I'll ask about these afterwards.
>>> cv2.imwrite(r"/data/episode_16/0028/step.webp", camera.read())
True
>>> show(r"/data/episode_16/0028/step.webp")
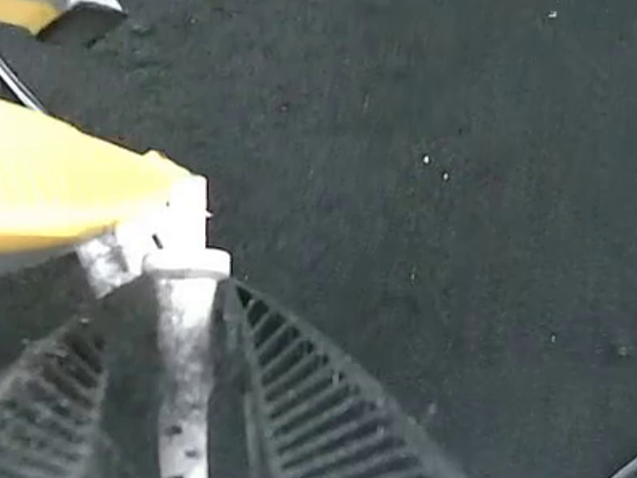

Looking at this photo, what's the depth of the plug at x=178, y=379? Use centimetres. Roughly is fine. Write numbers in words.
Eleven centimetres
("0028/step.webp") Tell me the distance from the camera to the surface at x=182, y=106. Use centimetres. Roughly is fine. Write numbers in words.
Twenty-three centimetres
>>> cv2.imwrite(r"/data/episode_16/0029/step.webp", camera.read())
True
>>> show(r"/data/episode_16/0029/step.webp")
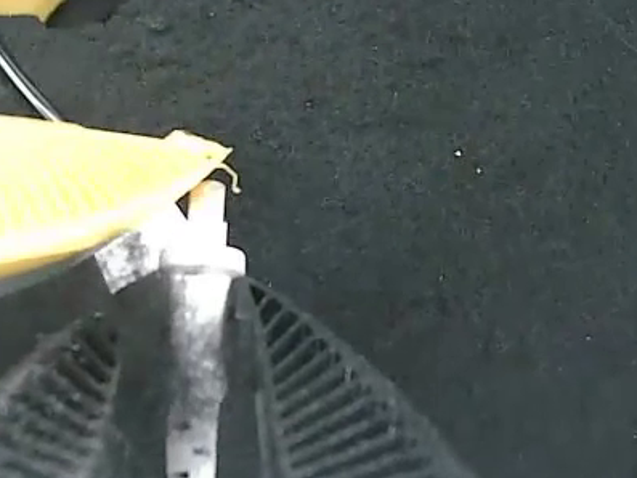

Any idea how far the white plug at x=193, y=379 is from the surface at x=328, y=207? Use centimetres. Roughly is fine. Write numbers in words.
Thirteen centimetres
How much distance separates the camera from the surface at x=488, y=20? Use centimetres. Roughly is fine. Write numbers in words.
Twenty-six centimetres
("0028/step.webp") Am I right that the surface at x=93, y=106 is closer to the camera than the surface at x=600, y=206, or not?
Yes
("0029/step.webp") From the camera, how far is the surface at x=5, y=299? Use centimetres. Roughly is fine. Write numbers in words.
Twenty centimetres
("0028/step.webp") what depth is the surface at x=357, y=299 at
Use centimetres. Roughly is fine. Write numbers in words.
Twenty-four centimetres
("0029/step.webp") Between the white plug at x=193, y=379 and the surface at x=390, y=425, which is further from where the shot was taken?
The white plug at x=193, y=379
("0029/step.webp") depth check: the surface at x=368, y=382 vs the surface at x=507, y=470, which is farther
The surface at x=507, y=470
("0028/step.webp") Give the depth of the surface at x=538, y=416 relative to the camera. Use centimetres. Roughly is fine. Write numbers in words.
Twenty-five centimetres
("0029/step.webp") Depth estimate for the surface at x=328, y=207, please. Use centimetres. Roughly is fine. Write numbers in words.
Twenty-three centimetres
